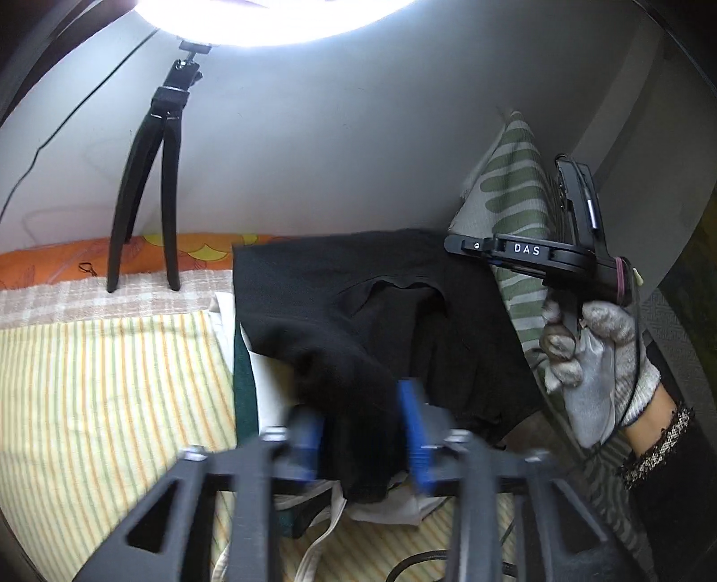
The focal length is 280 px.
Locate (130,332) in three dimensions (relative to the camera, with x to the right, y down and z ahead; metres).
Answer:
(-0.185, 0.020, 0.161)

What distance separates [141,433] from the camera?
0.122 metres

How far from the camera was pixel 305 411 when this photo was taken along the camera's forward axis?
0.303 feet

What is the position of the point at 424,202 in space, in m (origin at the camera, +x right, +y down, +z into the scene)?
(0.110, -0.184, 0.448)

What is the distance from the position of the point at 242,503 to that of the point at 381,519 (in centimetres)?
14.5

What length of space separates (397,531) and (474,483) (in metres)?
0.159

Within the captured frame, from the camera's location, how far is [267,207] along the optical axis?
33.7 centimetres

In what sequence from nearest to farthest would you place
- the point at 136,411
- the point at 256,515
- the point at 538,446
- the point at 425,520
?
the point at 256,515 → the point at 136,411 → the point at 425,520 → the point at 538,446

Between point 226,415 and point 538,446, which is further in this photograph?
point 538,446

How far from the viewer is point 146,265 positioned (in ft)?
0.690

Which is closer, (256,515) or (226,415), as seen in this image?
(256,515)

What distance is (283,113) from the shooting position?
0.258 metres

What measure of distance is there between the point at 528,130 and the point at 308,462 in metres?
0.539

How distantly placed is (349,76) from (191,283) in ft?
0.951

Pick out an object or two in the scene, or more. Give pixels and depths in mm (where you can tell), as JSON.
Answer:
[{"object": "black garment", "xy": [368, 314]}, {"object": "white bag", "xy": [269, 381]}, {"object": "yellow striped sheet", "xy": [112, 403]}, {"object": "black tripod", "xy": [171, 188], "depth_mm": 168}]

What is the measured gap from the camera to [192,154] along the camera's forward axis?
242mm

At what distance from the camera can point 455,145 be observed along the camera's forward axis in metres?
0.373

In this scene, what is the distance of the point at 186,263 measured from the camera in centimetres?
24.5
